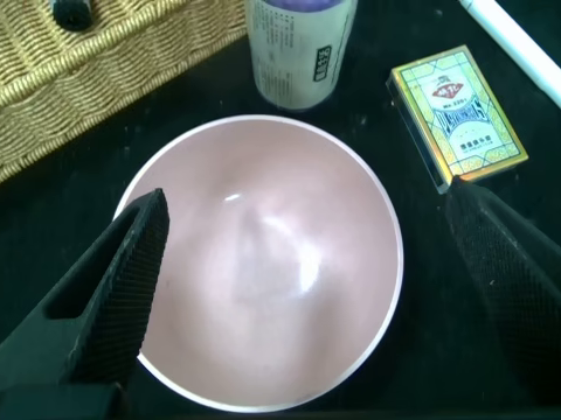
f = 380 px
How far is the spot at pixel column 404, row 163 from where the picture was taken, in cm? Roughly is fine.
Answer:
27 centimeters.
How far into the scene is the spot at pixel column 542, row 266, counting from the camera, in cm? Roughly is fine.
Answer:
8 centimeters.
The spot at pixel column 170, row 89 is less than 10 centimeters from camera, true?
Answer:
Nope.
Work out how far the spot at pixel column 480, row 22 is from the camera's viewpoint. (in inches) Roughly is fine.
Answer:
12 inches.
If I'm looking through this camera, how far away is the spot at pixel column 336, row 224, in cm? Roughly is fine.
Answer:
24 centimeters.
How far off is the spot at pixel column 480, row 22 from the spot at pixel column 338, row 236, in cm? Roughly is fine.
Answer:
21 centimeters.
